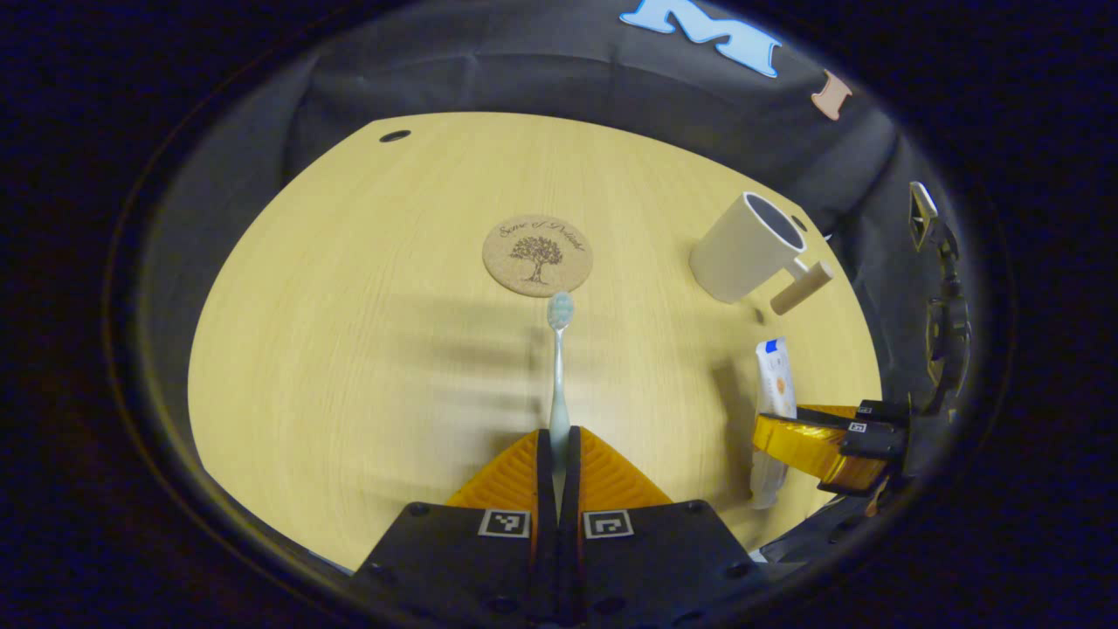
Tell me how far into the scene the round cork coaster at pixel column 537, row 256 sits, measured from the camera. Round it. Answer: 0.25 m.
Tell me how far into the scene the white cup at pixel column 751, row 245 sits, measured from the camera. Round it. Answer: 0.21 m.
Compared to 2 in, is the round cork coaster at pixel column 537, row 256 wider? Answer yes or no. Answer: Yes.
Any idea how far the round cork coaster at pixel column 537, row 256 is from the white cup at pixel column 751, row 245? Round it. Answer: 0.21 m.
